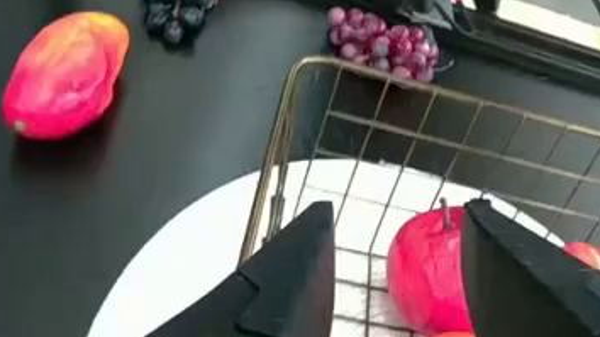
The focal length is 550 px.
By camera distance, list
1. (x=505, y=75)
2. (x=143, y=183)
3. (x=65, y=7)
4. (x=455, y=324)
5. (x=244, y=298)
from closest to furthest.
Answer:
(x=244, y=298)
(x=455, y=324)
(x=143, y=183)
(x=65, y=7)
(x=505, y=75)

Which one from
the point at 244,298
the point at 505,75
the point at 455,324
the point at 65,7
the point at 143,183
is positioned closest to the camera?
the point at 244,298

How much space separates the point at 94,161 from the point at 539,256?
34.8cm

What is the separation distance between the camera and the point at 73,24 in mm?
390

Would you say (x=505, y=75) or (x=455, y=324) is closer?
(x=455, y=324)

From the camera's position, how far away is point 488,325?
0.290 feet

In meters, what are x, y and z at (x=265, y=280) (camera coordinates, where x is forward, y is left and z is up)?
(0.074, 0.004, -0.015)

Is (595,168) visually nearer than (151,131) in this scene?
No

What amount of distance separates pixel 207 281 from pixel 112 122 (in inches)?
5.79

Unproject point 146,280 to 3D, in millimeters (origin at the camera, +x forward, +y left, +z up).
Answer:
(328, 86, -63)

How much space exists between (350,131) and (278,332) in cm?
40.9

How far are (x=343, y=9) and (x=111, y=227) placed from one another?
352 mm

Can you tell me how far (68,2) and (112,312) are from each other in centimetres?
30.4

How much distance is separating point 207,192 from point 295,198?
2.37 inches

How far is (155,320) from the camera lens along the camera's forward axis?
1.022 ft

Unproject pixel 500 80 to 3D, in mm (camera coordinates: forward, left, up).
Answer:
(571, -216, 95)

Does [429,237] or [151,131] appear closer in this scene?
[429,237]

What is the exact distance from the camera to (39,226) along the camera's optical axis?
1.111ft

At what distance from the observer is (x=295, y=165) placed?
41.7 centimetres

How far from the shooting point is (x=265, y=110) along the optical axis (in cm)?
45.5

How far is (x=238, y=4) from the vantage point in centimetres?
55.5

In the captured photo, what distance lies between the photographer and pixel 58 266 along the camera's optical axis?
0.32 metres

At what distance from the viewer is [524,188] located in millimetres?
462
